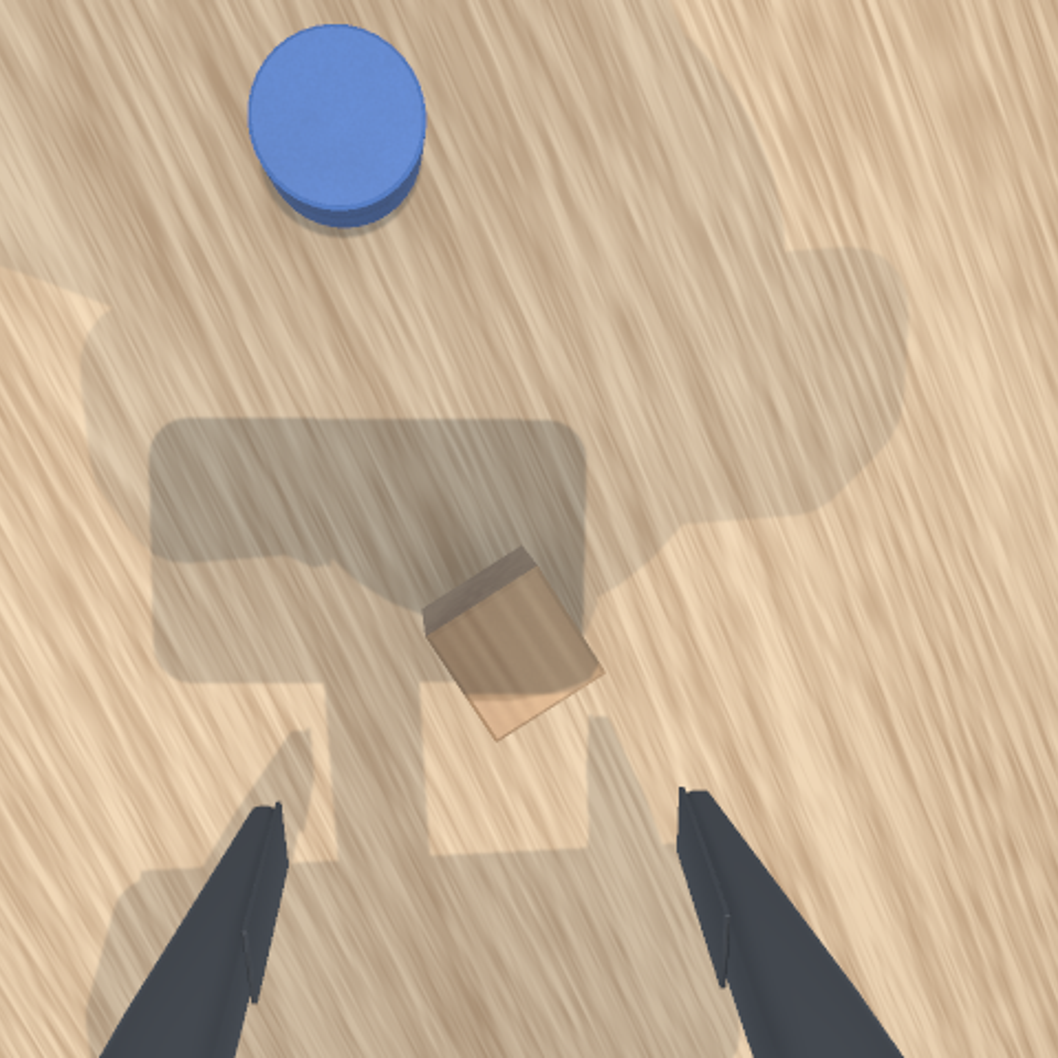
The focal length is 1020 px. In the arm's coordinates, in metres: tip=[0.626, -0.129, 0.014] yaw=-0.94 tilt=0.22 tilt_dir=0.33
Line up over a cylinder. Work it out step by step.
Cylinder: at (338, 124)
Where the gripper would land: (448, 665)
Offset right in the picture: about -0.017 m
Offset up in the picture: about 0.108 m
Picture right, in the arm's axes = (cos(yaw), sin(yaw)) = (cos(-0.94), sin(-0.94)) = (0.590, -0.808)
Picture up, in the arm's axes = (-sin(yaw), cos(yaw)) = (0.808, 0.590)
Move = offset right * picture right + offset up * picture up = -0.017 * (0.590, -0.808) + 0.108 * (0.808, 0.590) = (0.077, 0.077) m
Goal = tip + move = (0.626, -0.129) + (0.077, 0.077) = (0.703, -0.052) m
Length of the move = sqrt(0.077^2 + 0.077^2) = 0.109 m
Lined up before moving (within 0.02 m)? 0.109 >= 0.02, so no
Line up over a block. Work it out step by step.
Block: at (510, 644)
Where the gripper would land: (448, 665)
Offset right in the picture: about 0.011 m
Offset up in the picture: about 0.010 m
Picture right, in the arm's axes = (cos(yaw), sin(yaw)) = (cos(-0.94), sin(-0.94)) = (0.590, -0.808)
Picture up, in the arm's axes = (-sin(yaw), cos(yaw)) = (0.808, 0.590)
Move = offset right * picture right + offset up * picture up = 0.011 * (0.590, -0.808) + 0.010 * (0.808, 0.590) = (0.015, -0.003) m
Goal = tip + move = (0.626, -0.129) + (0.015, -0.003) = (0.641, -0.132) m
Length of the move = sqrt(0.015^2 + (-0.003)^2) = 0.015 m
Lined up before moving (within 0.02 m)? 0.015 < 0.02, so yes
